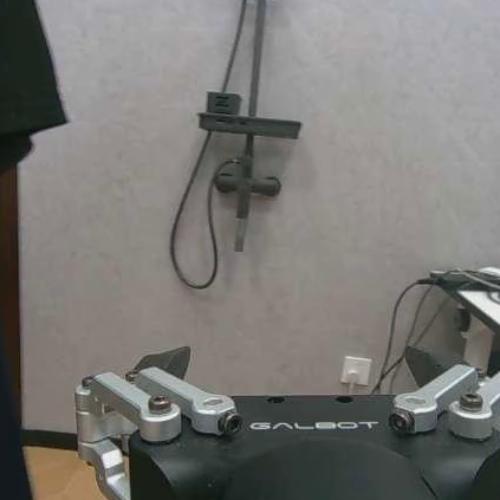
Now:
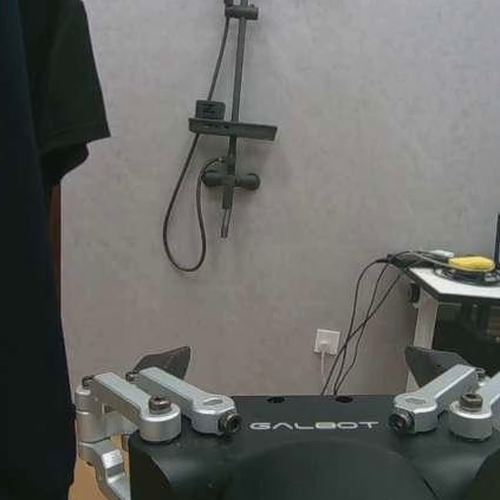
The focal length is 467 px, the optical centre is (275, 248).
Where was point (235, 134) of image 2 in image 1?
[253, 131]
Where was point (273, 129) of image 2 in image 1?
[296, 125]
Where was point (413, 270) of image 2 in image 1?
[462, 293]
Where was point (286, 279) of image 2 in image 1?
[310, 299]
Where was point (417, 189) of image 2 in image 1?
[465, 196]
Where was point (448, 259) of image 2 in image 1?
out of view
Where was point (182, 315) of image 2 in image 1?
[191, 337]
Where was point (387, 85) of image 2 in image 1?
[430, 74]
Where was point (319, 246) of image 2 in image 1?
[349, 261]
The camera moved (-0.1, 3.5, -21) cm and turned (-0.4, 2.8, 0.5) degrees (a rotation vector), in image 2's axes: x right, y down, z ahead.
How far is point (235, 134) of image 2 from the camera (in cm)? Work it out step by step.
In image 1: (253, 131)
Lens distortion: small
With the camera's turn undone = (253, 131) rotated by (0.4, -2.8, -0.5) degrees = (229, 127)
Disparity in y = 127 - 134 = -7 px, too small to triangulate
Estimated depth: about 143.6 cm
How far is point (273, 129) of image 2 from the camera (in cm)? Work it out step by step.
In image 1: (296, 125)
Lens distortion: small
With the camera's turn undone = (296, 125) rotated by (0.4, -2.8, -0.5) degrees = (272, 122)
Disparity in y = 122 - 129 = -7 px, too small to triangulate
Estimated depth: about 143.9 cm
